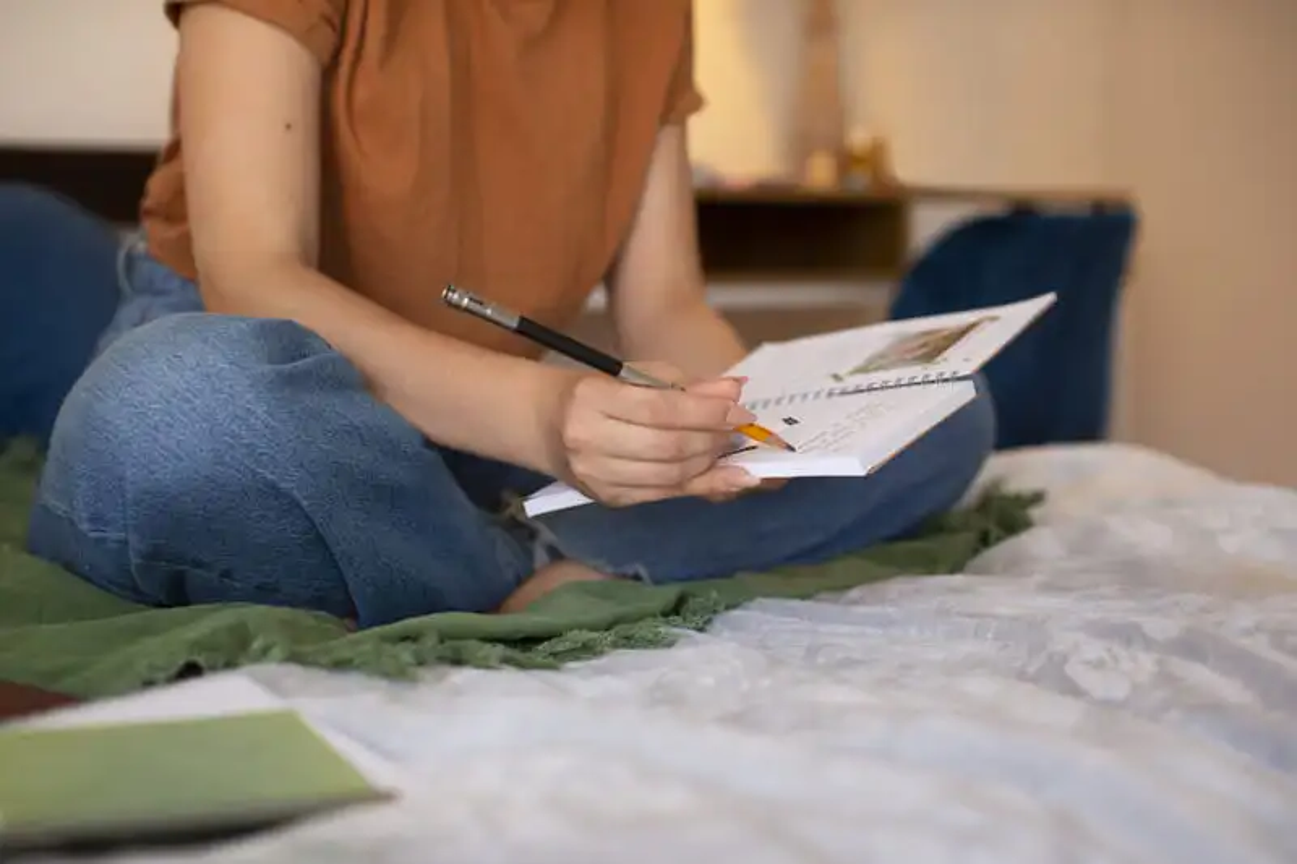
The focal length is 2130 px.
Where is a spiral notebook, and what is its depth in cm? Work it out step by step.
Pixel: (855, 391)
Edges: (529, 513), (1054, 299)
Apparent span = √((1054 - 529)² + (513 - 299)²) = 567 px
Actual span ≈ 32.4 cm
Distance = focal length × actual span / apparent span = 2130 × 32.4 / 567 = 121.7 cm
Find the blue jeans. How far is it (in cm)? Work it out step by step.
Pixel: (373, 493)
Edges: (49, 454), (957, 500)
Apparent span = √((957 - 49)² + (500 - 454)²) = 909 px
Actual span ≈ 50.2 cm
Distance = focal length × actual span / apparent span = 2130 × 50.2 / 909 = 117.6 cm
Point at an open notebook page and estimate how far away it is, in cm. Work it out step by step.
Pixel: (822, 436)
Edges: (524, 508), (971, 397)
Apparent span = √((971 - 524)² + (508 - 397)²) = 461 px
Actual span ≈ 24.6 cm
Distance = focal length × actual span / apparent span = 2130 × 24.6 / 461 = 113.7 cm
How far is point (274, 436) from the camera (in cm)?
112.8
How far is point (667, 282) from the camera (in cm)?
160.6
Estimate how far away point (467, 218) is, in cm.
146.9
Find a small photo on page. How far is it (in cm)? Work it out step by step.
Pixel: (915, 349)
Edges: (832, 378), (997, 318)
Apparent span = √((997 - 832)² + (378 - 318)²) = 176 px
Actual span ≈ 10.5 cm
Distance = focal length × actual span / apparent span = 2130 × 10.5 / 176 = 127.1 cm
